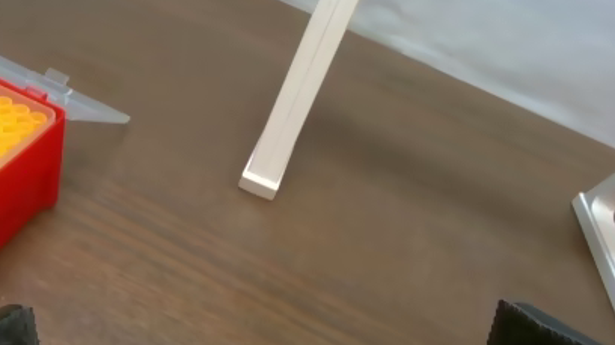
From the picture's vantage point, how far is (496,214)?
0.418 m

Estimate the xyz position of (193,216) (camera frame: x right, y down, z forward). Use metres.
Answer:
(-0.069, 0.026, 0.294)

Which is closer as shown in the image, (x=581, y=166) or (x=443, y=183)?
(x=443, y=183)

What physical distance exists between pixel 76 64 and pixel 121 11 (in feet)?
0.341

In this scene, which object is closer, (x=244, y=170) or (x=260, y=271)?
(x=260, y=271)

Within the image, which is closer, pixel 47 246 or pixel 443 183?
pixel 47 246

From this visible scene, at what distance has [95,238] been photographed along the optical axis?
0.842 feet

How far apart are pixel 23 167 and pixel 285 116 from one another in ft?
0.491

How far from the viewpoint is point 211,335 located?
0.243 metres

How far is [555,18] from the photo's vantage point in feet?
1.824

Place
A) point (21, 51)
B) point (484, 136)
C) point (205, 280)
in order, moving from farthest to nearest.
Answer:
point (484, 136) → point (21, 51) → point (205, 280)

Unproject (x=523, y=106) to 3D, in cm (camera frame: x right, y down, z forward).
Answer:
(25.8, -8.0, 61.3)

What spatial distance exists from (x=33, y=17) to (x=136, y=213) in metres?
0.220

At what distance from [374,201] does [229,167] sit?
11.1 cm

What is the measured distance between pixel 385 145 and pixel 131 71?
219 millimetres

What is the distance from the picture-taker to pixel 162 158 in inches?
12.54

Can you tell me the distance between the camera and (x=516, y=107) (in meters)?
0.604

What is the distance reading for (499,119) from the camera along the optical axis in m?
0.562

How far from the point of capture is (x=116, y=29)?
413 mm

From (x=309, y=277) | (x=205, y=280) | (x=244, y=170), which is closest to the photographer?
(x=205, y=280)

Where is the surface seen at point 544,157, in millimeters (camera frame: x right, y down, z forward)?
(244, -16, 531)

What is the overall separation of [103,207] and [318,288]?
13.2 cm

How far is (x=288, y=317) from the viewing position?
269 mm
